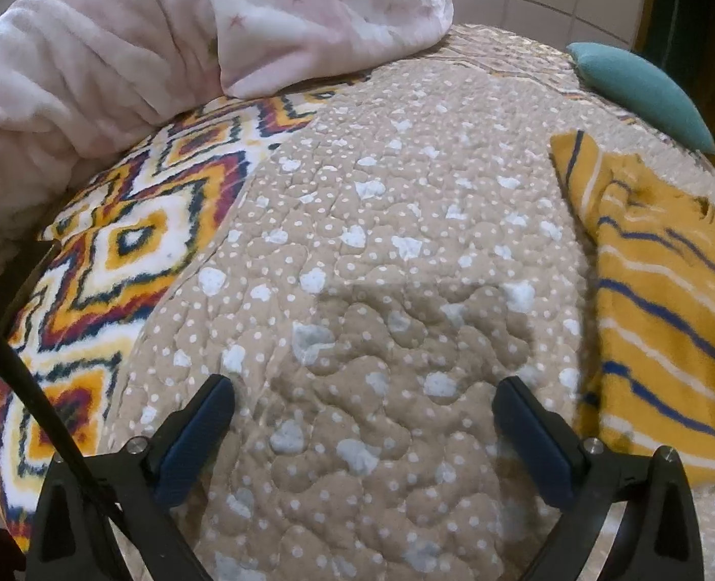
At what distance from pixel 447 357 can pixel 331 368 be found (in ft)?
0.150

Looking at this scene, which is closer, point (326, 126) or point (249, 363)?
point (249, 363)

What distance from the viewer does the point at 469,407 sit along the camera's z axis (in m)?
0.106

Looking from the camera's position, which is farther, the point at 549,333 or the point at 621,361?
the point at 549,333

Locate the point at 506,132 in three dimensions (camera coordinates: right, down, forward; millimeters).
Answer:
(137, -146, 240)

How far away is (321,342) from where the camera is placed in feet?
0.401

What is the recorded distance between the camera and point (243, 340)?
12.2 cm

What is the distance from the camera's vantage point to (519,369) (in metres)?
0.115

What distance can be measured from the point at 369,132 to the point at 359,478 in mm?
225

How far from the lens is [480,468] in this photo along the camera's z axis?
3.62 inches

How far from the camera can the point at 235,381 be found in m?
0.111

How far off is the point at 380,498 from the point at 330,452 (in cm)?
2.4

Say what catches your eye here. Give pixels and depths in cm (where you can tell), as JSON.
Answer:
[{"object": "beige quilted bedspread", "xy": [368, 250], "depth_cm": 15.0}, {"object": "zigzag-patterned blanket", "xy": [130, 241], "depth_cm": 16.6}, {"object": "pink fleece blanket", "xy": [140, 48]}, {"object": "teal cushion", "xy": [643, 88]}]

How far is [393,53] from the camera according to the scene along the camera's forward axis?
0.367 m

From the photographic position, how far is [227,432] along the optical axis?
9.9cm

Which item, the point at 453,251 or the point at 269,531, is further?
the point at 453,251

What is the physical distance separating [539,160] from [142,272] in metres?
0.302

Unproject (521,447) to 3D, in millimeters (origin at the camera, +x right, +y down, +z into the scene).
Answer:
(52, 50, 81)
